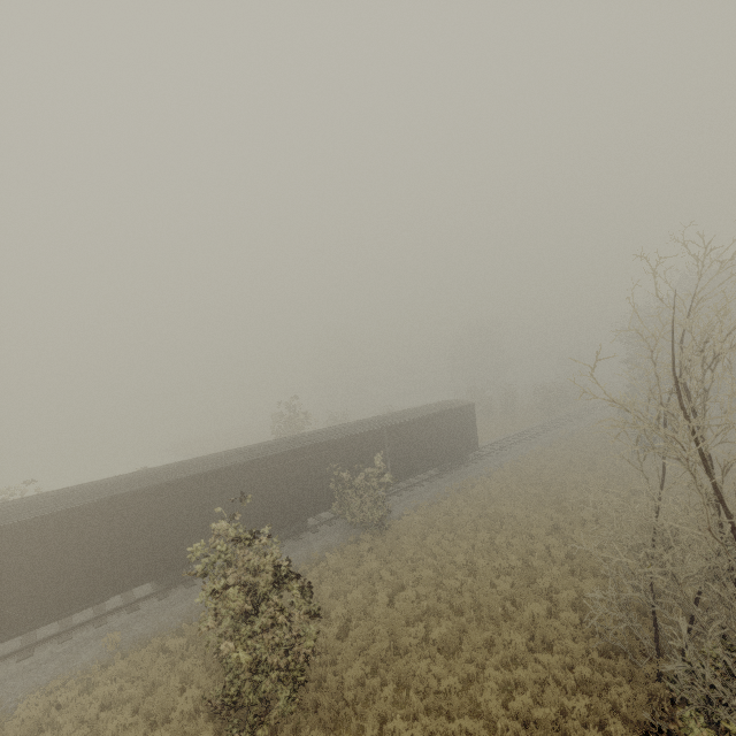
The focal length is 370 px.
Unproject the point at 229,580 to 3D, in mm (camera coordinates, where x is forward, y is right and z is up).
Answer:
(8977, -3380, -5176)

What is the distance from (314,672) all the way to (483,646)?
531cm

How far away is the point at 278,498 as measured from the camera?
700 inches

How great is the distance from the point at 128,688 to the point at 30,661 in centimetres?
403

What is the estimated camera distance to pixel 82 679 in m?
11.8

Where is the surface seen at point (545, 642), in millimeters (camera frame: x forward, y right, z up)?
(11570, 5586, -8623)

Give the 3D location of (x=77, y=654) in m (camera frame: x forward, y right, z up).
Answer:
(12.55, -9.90, -9.78)

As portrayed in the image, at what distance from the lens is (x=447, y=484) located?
25078 millimetres

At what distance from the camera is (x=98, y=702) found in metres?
10.6

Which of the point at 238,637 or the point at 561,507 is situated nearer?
the point at 238,637

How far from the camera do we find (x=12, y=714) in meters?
10.8

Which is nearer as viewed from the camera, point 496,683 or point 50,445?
point 496,683

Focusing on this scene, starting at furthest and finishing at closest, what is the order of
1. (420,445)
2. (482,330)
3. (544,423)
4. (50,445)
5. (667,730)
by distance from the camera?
(50,445), (482,330), (544,423), (420,445), (667,730)

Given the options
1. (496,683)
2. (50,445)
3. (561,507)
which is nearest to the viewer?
(496,683)

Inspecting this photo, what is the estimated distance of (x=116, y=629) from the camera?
1356cm

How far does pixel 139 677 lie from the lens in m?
11.8

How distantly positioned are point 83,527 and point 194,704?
7035 mm

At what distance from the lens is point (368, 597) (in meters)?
14.2

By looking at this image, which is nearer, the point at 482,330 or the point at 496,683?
the point at 496,683
